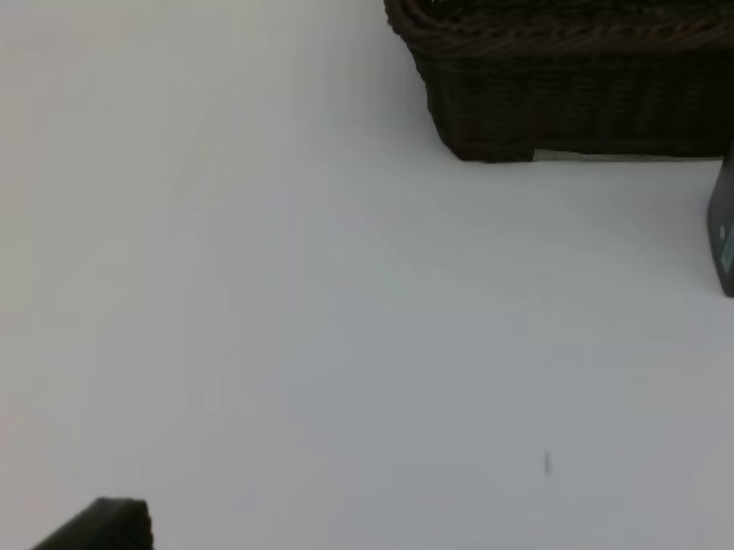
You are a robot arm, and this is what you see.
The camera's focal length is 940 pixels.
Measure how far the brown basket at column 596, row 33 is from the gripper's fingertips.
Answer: The gap is 37.3 centimeters.
